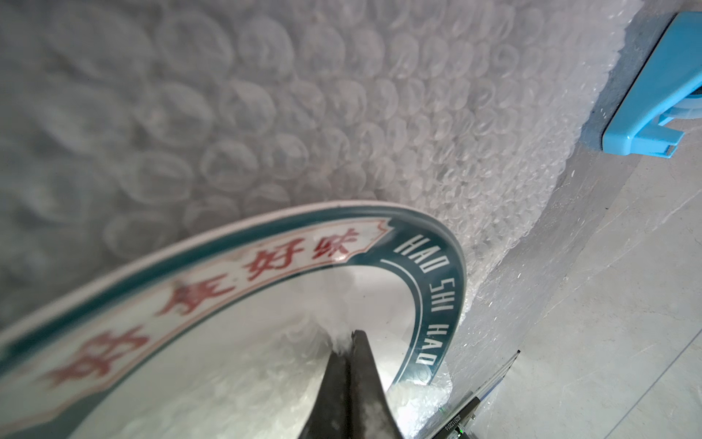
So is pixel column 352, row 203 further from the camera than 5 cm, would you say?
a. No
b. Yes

b

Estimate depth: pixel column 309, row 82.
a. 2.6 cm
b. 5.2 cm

b

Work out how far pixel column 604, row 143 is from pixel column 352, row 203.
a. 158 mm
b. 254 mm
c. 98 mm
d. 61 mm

b

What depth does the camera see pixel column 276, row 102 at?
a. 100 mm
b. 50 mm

b

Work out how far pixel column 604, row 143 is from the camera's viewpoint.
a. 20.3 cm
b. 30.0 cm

a

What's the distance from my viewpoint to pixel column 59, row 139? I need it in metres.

0.036 m

